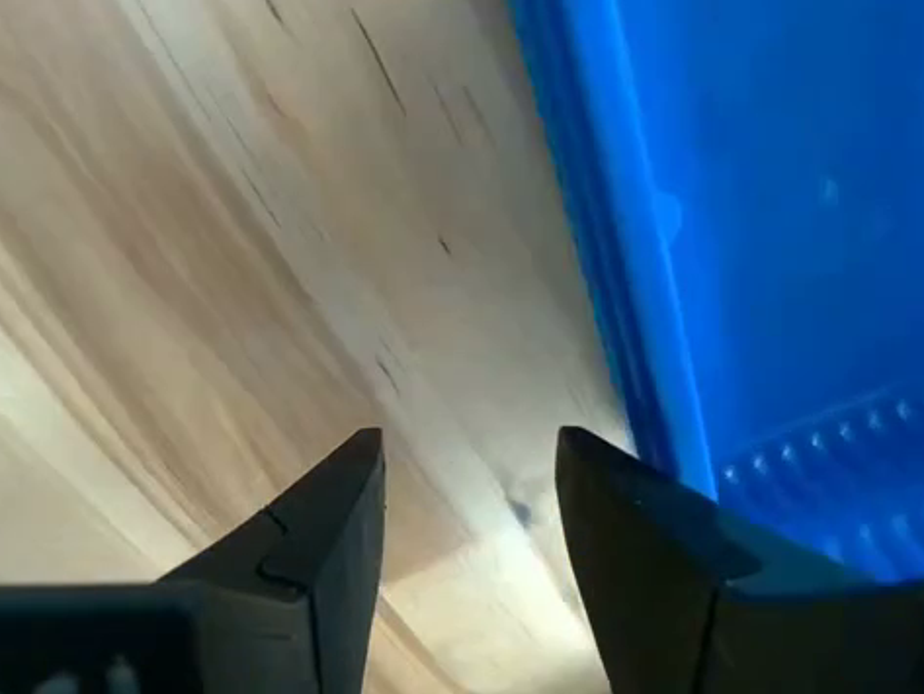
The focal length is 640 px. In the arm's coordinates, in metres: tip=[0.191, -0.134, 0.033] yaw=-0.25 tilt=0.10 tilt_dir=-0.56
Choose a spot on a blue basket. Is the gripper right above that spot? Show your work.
Blue basket: at (786, 126)
Spot straight below the gripper: (443, 352)
Gap right in the picture ≈ 0.071 m
Gap up in the picture ≈ 0.051 m
Picture right, in the arm's axes = (cos(yaw), sin(yaw)) = (cos(-0.25), sin(-0.25)) = (0.969, -0.247)
Picture up, in the arm's axes = (-sin(yaw), cos(yaw)) = (0.247, 0.969)
Move = gap right × picture right + gap up × picture up = 0.071 × (0.969, -0.247) + 0.051 × (0.247, 0.969) = (0.081, 0.032) m
Target = tip + move = (0.191, -0.134) + (0.081, 0.032) = (0.272, -0.102) m
Length of the move = √(0.081² + 0.032²) = 0.087 m
Lined up (within 0.02 m)? 0.087 ≥ 0.02, so no
